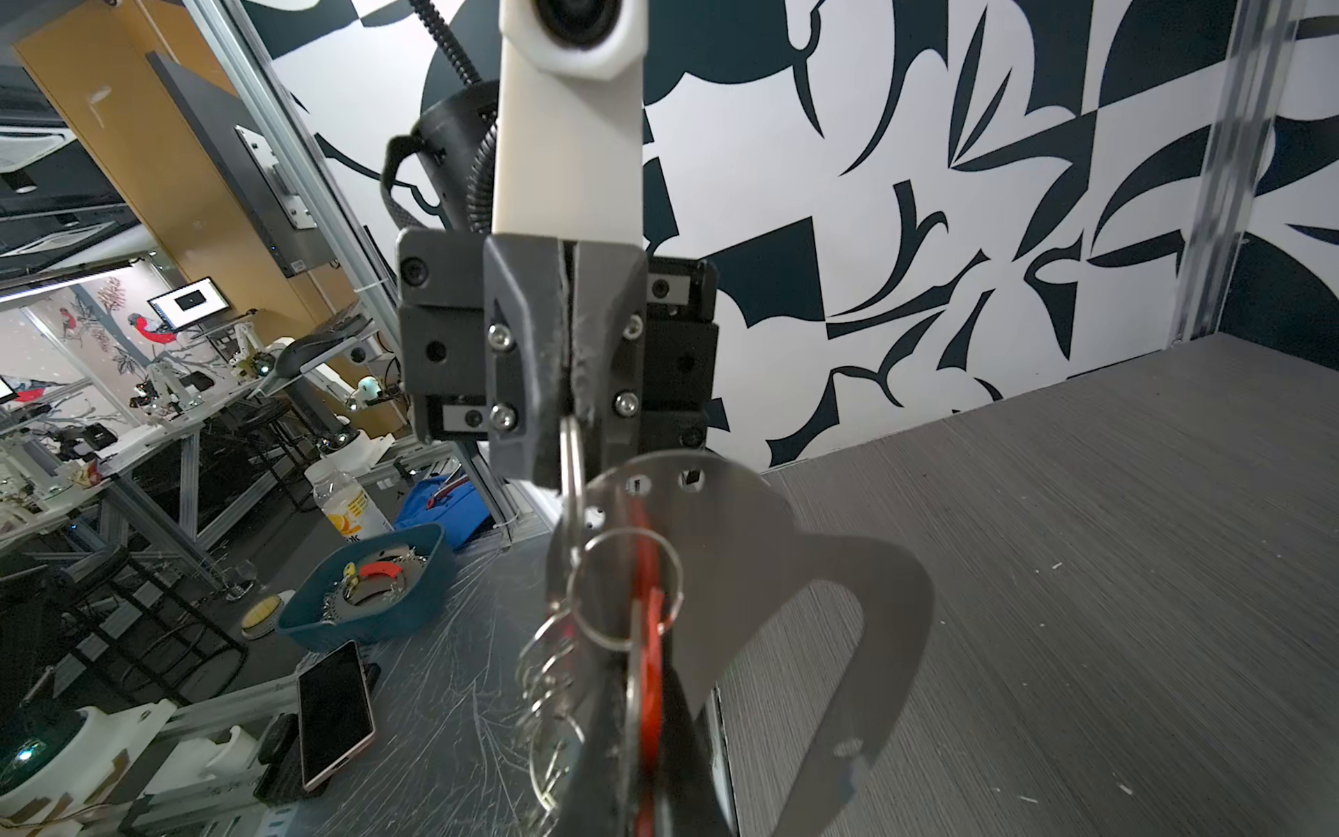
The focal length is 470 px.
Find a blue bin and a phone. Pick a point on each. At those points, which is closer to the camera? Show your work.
Blue bin: pixel (415, 608), depth ≈ 64.0 cm
Phone: pixel (337, 730), depth ≈ 53.2 cm
Depths: 53.2 < 64.0
Closer to the camera: phone
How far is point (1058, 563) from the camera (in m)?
0.438
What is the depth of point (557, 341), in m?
0.098
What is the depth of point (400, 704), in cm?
56.1
